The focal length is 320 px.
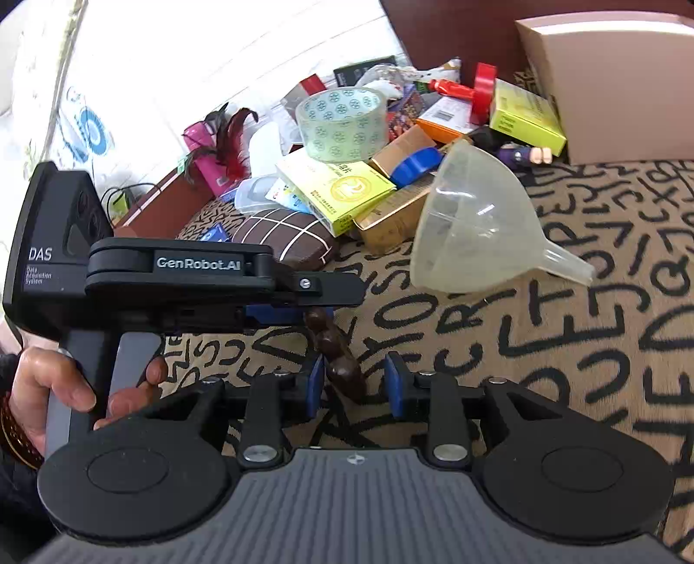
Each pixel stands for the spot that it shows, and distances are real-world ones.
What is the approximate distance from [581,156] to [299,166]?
10.55 inches

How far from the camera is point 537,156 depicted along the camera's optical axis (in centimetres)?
22.6

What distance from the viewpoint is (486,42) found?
1.200ft

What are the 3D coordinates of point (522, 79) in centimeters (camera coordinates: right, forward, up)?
(25.9, 38.7, 31.4)

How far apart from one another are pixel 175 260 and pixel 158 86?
0.858m

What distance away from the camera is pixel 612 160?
0.205m

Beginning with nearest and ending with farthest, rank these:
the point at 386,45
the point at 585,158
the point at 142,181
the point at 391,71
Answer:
the point at 585,158, the point at 391,71, the point at 386,45, the point at 142,181

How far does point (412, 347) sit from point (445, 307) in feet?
0.107

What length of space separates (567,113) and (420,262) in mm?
193

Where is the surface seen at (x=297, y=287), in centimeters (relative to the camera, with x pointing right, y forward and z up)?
(-2.8, 15.0, -0.3)

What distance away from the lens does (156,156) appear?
823 millimetres

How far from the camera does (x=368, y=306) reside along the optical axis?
0.222 metres

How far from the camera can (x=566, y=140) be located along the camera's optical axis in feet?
0.711

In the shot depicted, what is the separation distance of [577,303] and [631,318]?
33mm

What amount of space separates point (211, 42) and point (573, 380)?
0.800 metres

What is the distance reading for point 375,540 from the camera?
36mm

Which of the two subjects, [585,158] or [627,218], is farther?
[585,158]

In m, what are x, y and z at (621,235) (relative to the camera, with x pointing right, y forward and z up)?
(0.170, 0.156, 0.029)

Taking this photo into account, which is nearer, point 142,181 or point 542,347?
point 542,347

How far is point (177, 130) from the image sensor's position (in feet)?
2.373

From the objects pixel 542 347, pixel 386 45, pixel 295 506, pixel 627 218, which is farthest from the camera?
pixel 386 45

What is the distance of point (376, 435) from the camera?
0.480 feet

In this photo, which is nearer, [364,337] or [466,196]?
[466,196]
